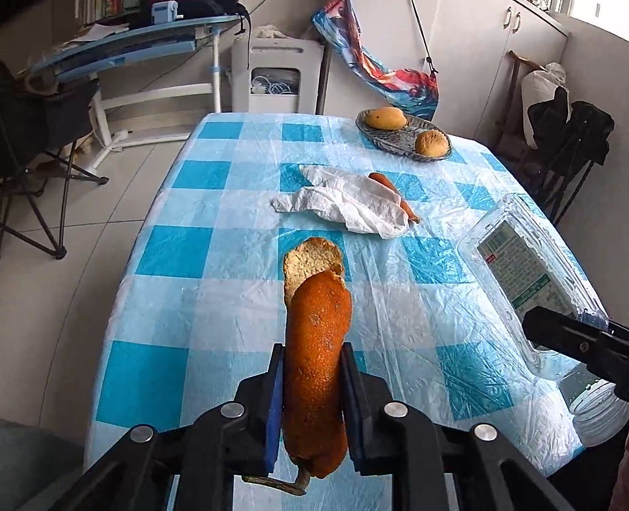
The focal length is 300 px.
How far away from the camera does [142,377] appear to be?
0.147 metres

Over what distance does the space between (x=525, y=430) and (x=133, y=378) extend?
26.1 cm

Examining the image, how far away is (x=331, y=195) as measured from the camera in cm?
26.8

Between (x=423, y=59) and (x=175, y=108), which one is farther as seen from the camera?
(x=175, y=108)

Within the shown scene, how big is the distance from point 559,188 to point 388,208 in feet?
4.072

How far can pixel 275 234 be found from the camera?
245 mm

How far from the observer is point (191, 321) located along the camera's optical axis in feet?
0.591

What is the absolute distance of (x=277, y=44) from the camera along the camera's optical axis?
939 mm

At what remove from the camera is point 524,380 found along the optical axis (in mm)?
171

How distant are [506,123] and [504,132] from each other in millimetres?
56

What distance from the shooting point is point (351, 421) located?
0.077m

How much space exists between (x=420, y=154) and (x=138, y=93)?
1.249 metres

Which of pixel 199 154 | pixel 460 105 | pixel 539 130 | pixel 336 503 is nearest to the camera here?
pixel 336 503

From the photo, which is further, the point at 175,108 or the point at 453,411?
the point at 175,108

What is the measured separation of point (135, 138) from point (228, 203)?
1342 millimetres

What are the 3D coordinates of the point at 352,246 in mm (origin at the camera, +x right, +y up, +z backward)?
(31, 7, -247)

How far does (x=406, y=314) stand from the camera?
20.5 cm

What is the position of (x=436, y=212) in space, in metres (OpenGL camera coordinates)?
(0.129, 0.047, -0.299)

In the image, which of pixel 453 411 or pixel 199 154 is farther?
pixel 199 154

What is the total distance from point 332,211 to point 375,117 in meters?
0.235

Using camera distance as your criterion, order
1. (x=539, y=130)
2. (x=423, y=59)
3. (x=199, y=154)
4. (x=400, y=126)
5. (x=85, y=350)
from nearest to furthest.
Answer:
(x=199, y=154)
(x=400, y=126)
(x=85, y=350)
(x=539, y=130)
(x=423, y=59)

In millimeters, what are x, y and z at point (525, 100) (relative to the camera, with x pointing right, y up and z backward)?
(952, 721, -972)

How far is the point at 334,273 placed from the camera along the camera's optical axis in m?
0.127
